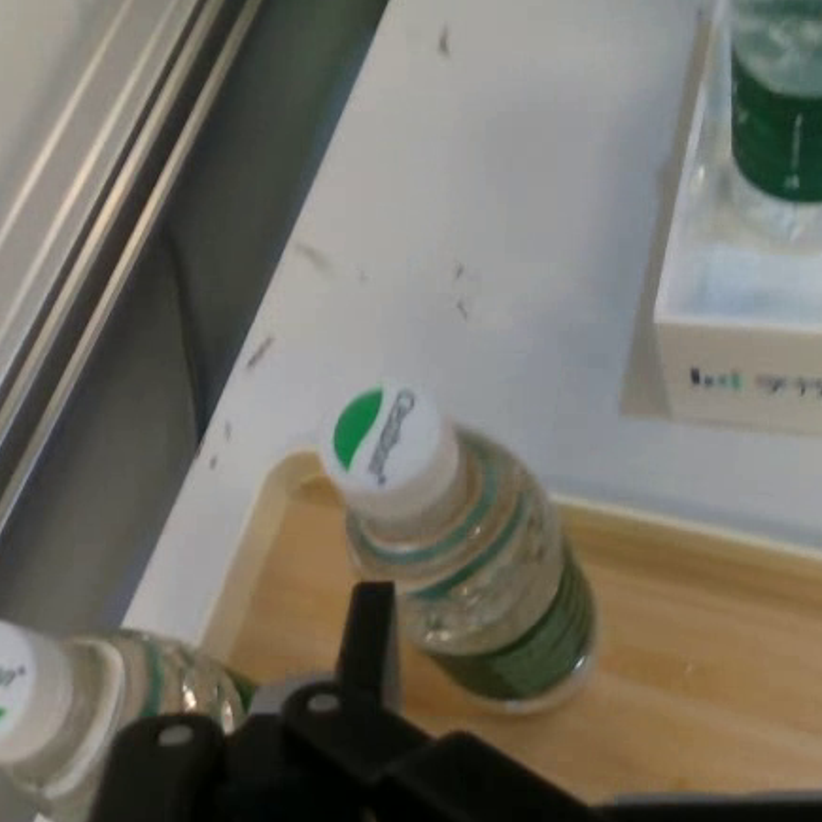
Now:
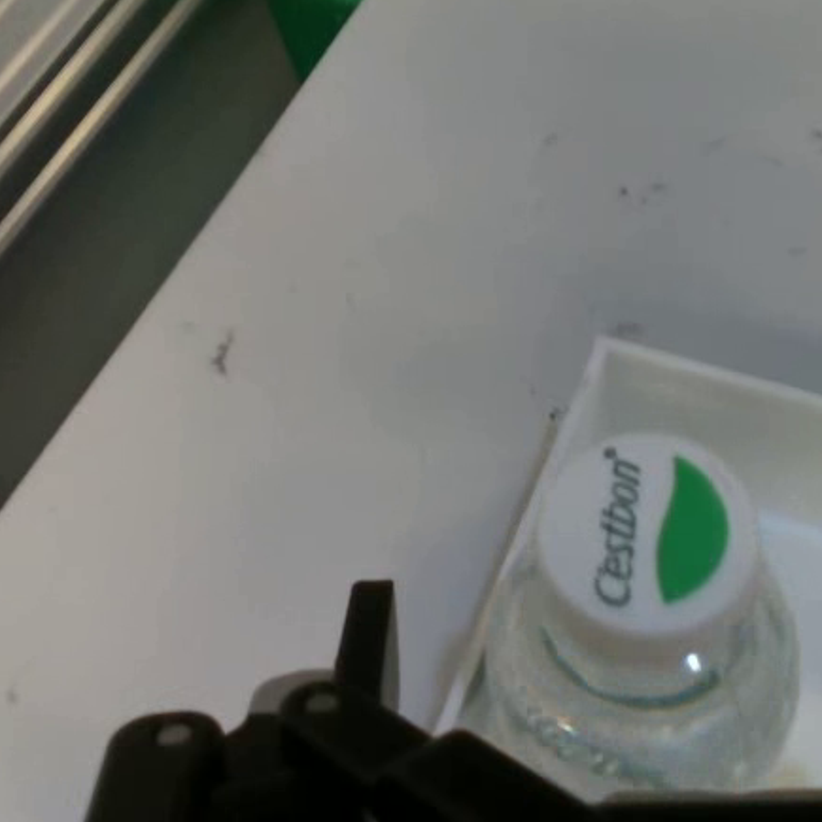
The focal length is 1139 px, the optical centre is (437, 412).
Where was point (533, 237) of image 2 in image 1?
out of view
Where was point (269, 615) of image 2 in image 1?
[527, 187]
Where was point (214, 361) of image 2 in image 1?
[438, 53]
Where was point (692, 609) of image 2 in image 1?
out of view
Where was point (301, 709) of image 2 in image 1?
on the gripper
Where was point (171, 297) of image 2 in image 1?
[393, 23]
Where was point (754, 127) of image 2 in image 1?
out of view
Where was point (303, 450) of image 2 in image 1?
[520, 88]
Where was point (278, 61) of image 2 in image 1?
out of view
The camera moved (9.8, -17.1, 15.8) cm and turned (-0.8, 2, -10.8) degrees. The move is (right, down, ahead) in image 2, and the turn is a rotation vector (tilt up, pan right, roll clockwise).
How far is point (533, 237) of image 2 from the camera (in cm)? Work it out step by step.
Match in image 1: out of view, so can't triangulate
Depth by eye ≈ 42.4 cm
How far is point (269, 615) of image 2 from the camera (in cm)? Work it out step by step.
Match in image 1: (527, 187)
Lens distortion: small
With the camera's turn undone = (527, 187) rotated by (0.8, -2, 10.8) degrees = (530, 188)
Parallax in y = 188 - 615 = -427 px
Pixels from centre = 188 - 412 = -224 px
Depth = (focal length × move down - pixels from centre × move ahead) / parallax = (1139 × (-17.1) - (-224) × 15.8) / (-427) = (-19476.9 - (-3539.2)) / (-427) = -15937.7 / (-427) = 37.3 cm
